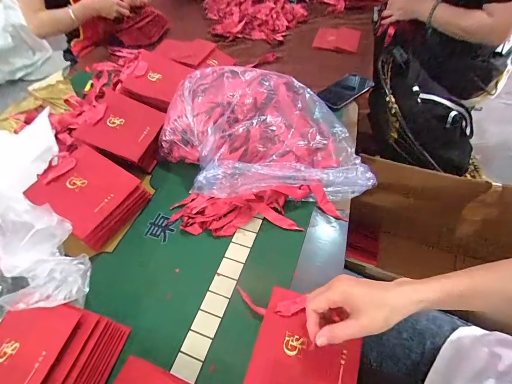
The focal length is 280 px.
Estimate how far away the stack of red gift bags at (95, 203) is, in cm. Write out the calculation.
Endpoints: (47, 169), (121, 228)
Actual size: about 17.7 cm
Apparent size = sqrt((121 - 47)^2 + (228 - 169)^2) = 95 px
Depth = focal length * actual size / apparent size = 280 * 17.7 / 95 = 52.2 cm
